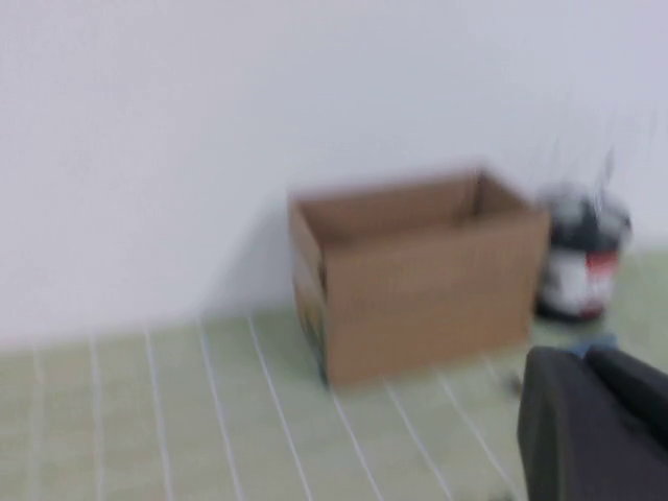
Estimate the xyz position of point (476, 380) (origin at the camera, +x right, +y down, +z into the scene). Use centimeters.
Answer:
(12.8, 10.2, 55.7)

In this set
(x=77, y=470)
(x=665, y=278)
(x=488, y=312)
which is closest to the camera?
(x=77, y=470)

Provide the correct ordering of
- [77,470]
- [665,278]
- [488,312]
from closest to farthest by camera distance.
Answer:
1. [77,470]
2. [488,312]
3. [665,278]

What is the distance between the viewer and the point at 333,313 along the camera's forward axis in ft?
1.672

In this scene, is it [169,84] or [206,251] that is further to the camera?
[206,251]

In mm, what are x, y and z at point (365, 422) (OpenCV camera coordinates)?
(29, 130, 521)

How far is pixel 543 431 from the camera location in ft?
0.324

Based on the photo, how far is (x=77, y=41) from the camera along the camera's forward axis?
1.577 ft

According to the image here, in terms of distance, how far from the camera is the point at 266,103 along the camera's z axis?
54.3 centimetres

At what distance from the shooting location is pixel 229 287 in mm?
629

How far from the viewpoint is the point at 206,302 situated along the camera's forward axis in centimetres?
63.0

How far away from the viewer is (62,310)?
59.0 centimetres

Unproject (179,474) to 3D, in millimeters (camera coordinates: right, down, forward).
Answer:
(-115, 159, 484)

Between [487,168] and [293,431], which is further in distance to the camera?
[487,168]

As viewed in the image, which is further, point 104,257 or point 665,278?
point 665,278

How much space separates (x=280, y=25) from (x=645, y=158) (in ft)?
1.395

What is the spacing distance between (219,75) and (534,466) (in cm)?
47.3

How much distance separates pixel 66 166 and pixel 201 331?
0.196 m

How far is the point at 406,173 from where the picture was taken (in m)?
0.616

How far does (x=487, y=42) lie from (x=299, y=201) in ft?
0.721

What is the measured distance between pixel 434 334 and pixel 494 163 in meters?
0.198

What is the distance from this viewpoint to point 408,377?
1.845 ft

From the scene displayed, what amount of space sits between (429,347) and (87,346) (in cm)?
32.0
